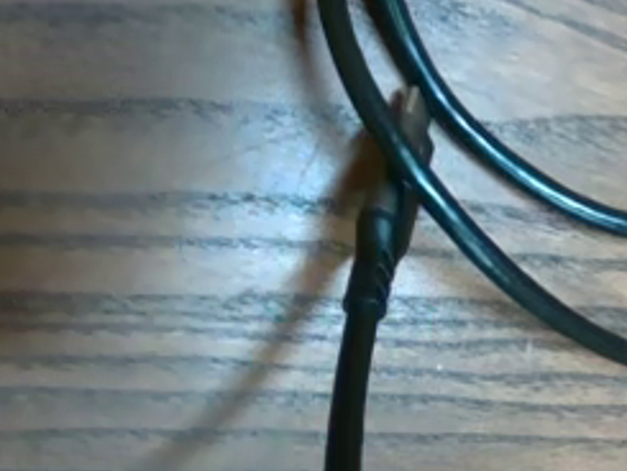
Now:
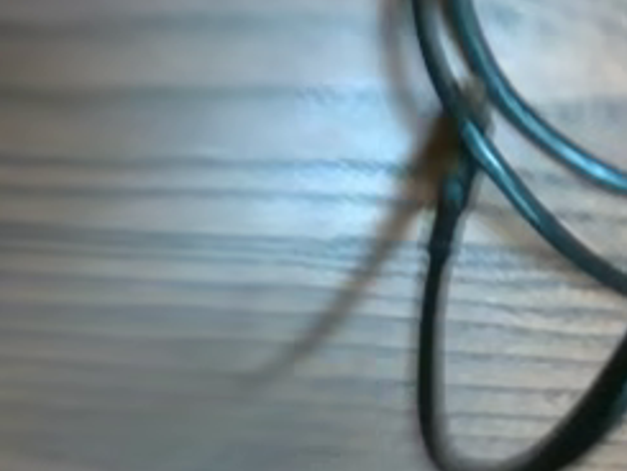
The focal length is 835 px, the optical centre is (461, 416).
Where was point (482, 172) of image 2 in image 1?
[418, 207]
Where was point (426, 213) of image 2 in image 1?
[348, 259]
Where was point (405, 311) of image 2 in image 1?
[327, 384]
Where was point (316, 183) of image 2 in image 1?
[206, 224]
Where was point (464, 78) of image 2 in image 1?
[395, 89]
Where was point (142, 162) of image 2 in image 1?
out of view
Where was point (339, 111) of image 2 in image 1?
[235, 131]
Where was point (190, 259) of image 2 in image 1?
[40, 326]
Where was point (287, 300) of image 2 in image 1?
[174, 376]
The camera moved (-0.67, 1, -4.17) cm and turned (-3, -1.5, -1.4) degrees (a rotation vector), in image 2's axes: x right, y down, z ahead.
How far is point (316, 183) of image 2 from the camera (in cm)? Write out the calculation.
In image 1: (206, 224)
Lens distortion: small
Corrected for the turn = (206, 224) rotated by (3, 1.5, 1.4) degrees = (232, 173)
Parallax in x = 232 - 316 = -84 px
Pixels from centre = 232 - 461 = -229 px
Depth = (focal length * move right - pixels from centre * move ahead) / parallax = (835 * (-0.67) - (-229) * (-4.17)) / (-84) = (-559.45 - 954.93) / (-84) = -1514.38 / (-84) = 18.0 cm
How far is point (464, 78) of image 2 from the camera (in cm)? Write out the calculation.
In image 1: (395, 89)
Lens distortion: small
Corrected for the turn = (395, 89) rotated by (3, 1.5, 1.4) degrees = (424, 37)
Parallax in y = 37 - 78 = -41 px
Pixels from centre = 37 - 416 = -379 px
Depth = (focal length * move down - pixels from centre * move ahead) / parallax = (835 * 1 - (-379) * (-4.17)) / (-41) = (835 - 1580.43) / (-41) = -745.43 / (-41) = 18.2 cm
